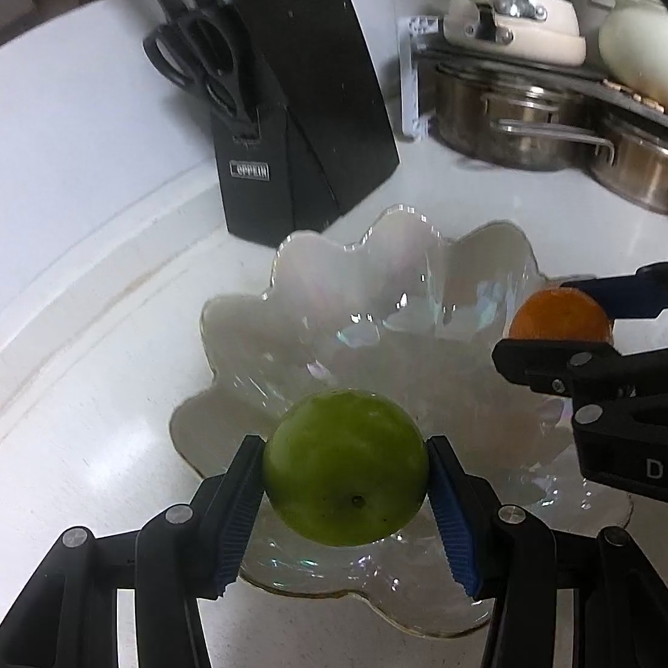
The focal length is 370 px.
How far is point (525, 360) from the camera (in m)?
0.12
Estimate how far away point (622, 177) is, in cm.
30.3
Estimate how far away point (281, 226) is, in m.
0.27
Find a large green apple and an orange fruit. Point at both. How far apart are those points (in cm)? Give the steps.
Large green apple: pixel (347, 466), depth ≈ 9.2 cm
Orange fruit: pixel (555, 313), depth ≈ 12.6 cm
Offset in the image plane ≈ 9.1 cm
Depth offset = 12.6 − 9.2 = 3.4 cm
Straight-line distance = √(offset in the image plane² + depth offset²) = √(9.1² + 3.4²) = 9.7 cm
